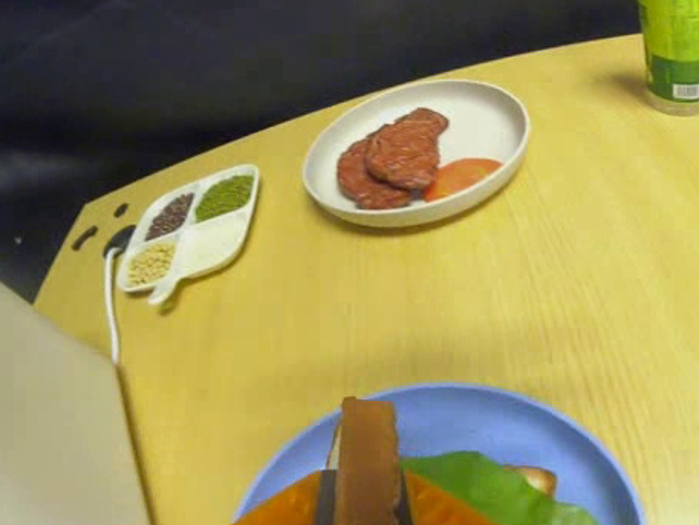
* **pixel of the green bottle:** <670, 14>
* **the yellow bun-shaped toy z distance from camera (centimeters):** Yellow bun-shaped toy not visible.
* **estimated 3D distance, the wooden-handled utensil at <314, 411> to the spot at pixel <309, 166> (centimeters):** No wooden-handled utensil in this image.
* **the spot at pixel <9, 233> → the spot at pixel <375, 238> length (centimeters):** 75.8
* **camera depth of the blue plate at <502, 423> (centimeters):** 23.6
* **farther of the spot at pixel <441, 86> and the spot at pixel <448, 392>:** spot at pixel <441, 86>
